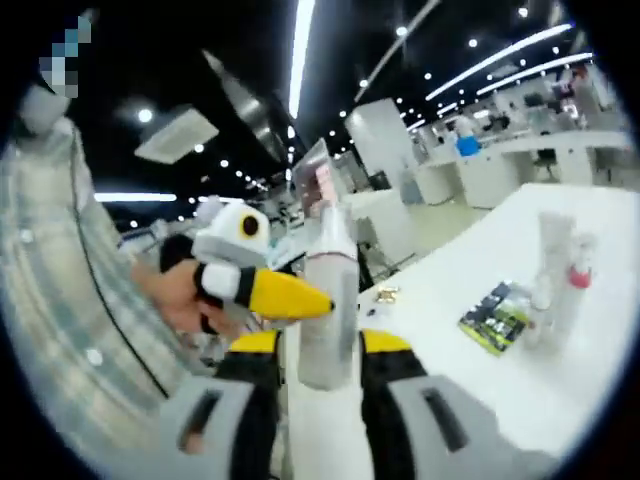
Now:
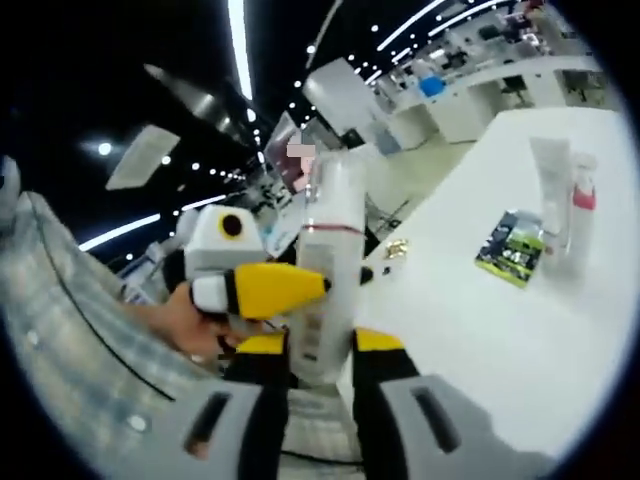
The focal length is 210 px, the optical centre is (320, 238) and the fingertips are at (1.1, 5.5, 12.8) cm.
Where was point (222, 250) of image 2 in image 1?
[236, 245]
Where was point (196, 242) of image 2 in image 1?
[213, 230]
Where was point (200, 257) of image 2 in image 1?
[215, 244]
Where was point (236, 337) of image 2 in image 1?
[220, 321]
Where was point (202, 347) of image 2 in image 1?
[184, 320]
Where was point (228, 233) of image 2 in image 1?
[245, 232]
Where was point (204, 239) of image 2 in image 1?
[223, 229]
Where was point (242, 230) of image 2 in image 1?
[257, 234]
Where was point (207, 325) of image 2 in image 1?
[197, 303]
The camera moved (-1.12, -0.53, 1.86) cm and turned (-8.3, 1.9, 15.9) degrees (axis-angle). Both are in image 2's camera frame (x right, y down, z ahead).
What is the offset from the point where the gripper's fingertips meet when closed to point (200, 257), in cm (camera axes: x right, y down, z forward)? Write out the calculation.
Same point in image 1: (215, 244)
Lens distortion: too large to triangulate
Depth by eye ≈ 16.0 cm
Right of the camera ≈ -10.4 cm
Down from the camera ≈ 1.6 cm
From the fingertips = (right, down, depth) − fingertips = (-10.4, 1.6, 16.0) − (1.1, 5.5, 12.8) = (-11.5, -3.9, 3.2) cm
If I closed now, would that point be between the fingertips? no
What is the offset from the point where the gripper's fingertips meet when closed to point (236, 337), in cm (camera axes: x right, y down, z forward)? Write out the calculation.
Same point in image 1: (220, 321)
Lens distortion: too large to triangulate
Depth by eye ≈ 15.7 cm
Right of the camera ≈ -7.3 cm
Down from the camera ≈ 8.6 cm
From the fingertips = (right, down, depth) − fingertips = (-7.3, 8.6, 15.7) − (1.1, 5.5, 12.8) = (-8.4, 3.1, 2.9) cm
If I closed now, would that point be between the fingertips? no
